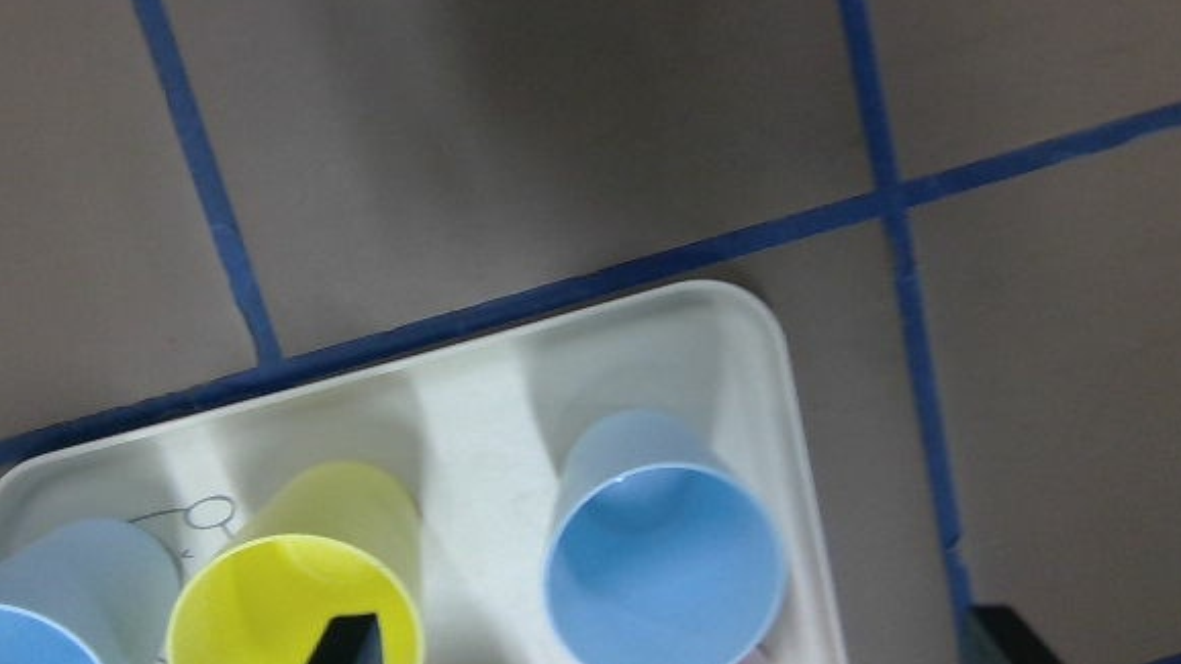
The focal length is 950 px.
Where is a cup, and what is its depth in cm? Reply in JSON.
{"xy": [334, 571], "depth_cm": 35.2}
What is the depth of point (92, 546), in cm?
33.3
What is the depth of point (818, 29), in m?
0.350
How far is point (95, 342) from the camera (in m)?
0.349
